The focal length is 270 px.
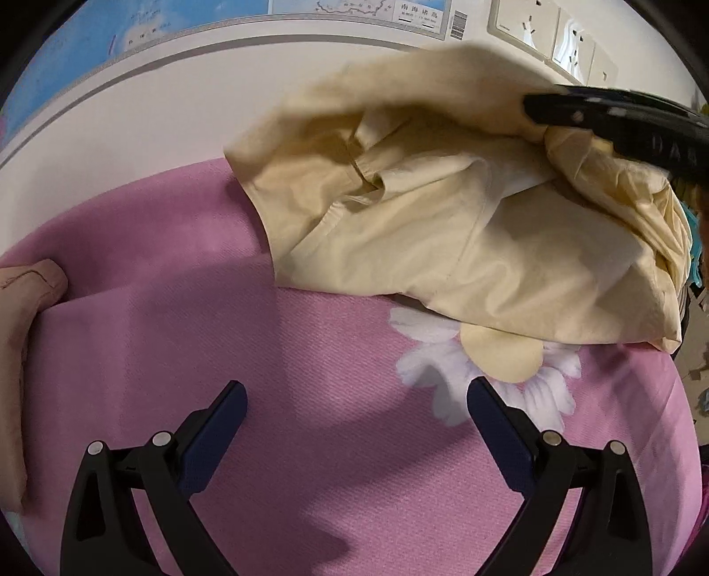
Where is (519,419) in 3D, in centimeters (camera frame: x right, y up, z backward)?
(5.7, -3.9, -7.5)

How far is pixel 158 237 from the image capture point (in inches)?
7.94

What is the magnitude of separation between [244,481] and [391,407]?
0.081 m

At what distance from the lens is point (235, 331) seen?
154 mm

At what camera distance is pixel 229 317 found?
160 millimetres

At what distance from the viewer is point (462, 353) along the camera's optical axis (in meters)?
0.147

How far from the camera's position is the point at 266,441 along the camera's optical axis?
0.373ft

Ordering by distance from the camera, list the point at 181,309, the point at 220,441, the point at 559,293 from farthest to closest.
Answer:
the point at 181,309 → the point at 559,293 → the point at 220,441

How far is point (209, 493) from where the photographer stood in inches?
3.69

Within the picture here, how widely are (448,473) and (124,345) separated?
0.712 ft

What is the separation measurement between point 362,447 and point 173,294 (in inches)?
6.54

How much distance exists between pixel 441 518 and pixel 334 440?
0.212 ft

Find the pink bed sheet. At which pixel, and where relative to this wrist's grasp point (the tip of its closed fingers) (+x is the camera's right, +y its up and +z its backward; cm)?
[309,443], offset (-2.0, -2.9, 1.6)

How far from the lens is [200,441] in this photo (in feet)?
0.228

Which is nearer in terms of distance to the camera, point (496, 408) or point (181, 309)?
point (496, 408)

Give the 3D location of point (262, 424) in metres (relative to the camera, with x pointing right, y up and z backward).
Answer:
(-0.045, -0.058, -0.119)

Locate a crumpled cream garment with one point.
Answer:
(421, 239)

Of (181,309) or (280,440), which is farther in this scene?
(181,309)

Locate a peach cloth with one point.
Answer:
[17,336]

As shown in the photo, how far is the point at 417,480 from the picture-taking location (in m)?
0.104
